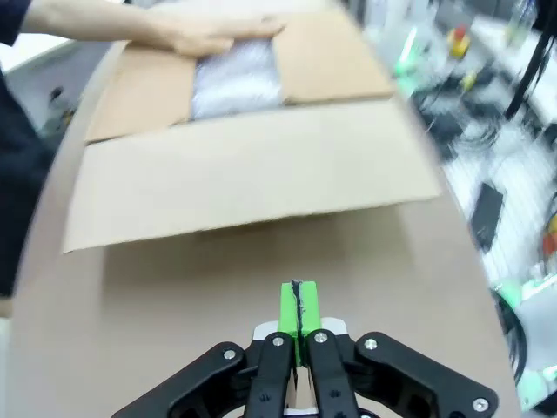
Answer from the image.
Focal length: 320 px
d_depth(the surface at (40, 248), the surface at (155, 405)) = 273 millimetres.
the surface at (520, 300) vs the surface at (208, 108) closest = The surface at (208, 108).
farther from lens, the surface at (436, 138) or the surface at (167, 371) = The surface at (436, 138).
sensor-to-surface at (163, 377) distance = 266 millimetres.
